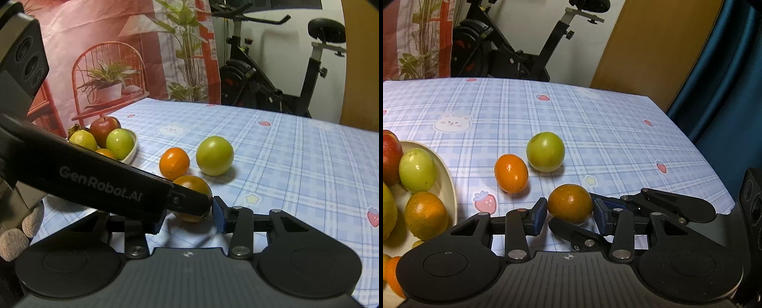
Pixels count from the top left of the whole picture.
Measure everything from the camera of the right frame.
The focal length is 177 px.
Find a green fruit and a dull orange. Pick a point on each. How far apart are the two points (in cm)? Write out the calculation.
Green fruit: pixel (545, 152), depth ≈ 19.3 cm
Dull orange: pixel (570, 203), depth ≈ 14.4 cm
Gap across the image ≈ 5.2 cm
Depth gap = 19.3 − 14.4 = 4.9 cm
Straight-line distance = √(gap across the image² + depth gap²) = √(5.2² + 4.9²) = 7.1 cm
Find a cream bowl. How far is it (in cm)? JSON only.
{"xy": [448, 180], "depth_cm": 14.5}
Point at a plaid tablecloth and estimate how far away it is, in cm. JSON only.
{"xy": [596, 123], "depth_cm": 33.8}
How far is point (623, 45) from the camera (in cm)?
48.7
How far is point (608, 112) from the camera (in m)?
0.387
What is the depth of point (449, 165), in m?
0.181
